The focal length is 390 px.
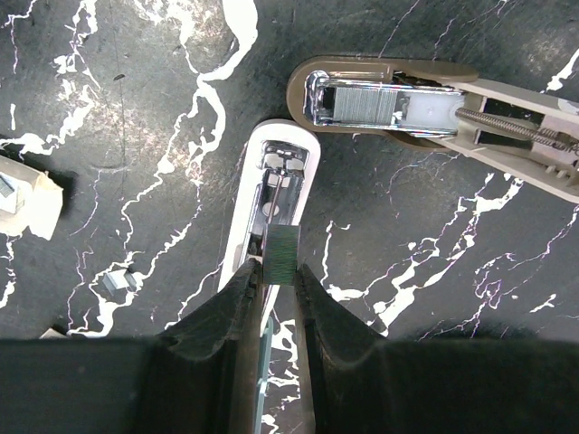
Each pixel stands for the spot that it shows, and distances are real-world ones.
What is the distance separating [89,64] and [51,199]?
61 mm

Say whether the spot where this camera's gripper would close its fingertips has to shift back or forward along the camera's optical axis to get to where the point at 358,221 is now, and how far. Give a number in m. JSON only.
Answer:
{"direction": "forward", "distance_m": 0.039}

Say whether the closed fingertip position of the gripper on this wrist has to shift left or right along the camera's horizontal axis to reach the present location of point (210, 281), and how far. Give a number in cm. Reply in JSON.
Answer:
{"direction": "left", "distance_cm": 3.7}

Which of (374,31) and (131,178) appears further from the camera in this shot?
(131,178)

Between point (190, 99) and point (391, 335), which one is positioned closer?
point (190, 99)

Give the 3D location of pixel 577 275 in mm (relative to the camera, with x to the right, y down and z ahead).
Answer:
(153, 31, 208)

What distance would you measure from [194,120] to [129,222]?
0.062 meters

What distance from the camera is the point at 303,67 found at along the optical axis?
14.5 cm

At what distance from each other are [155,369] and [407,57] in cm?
14.8

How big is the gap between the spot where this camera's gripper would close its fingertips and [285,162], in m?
0.042

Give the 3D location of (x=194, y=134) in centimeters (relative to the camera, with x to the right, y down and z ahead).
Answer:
(-4.0, -3.5, 16.3)

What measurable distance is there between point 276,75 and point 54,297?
0.557ft

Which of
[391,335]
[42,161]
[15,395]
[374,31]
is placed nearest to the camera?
[15,395]

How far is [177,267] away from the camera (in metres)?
0.200

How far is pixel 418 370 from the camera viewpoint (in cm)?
3.2

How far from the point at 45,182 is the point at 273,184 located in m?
0.099

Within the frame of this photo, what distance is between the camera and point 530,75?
15.3cm

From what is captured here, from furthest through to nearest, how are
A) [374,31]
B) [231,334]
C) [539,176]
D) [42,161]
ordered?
[42,161], [374,31], [539,176], [231,334]

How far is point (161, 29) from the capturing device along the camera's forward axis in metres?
0.142

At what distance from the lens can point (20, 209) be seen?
173 millimetres

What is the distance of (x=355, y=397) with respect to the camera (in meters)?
0.042

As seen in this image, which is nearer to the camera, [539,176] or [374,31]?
[539,176]

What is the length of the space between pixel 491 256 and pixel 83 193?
0.201 metres

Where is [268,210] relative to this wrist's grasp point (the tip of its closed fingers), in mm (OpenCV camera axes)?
(-4, -22, 10)

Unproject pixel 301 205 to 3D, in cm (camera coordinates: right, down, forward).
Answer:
(0.5, -0.5, 16.6)

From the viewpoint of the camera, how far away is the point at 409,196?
0.181 metres

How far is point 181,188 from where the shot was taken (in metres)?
0.177
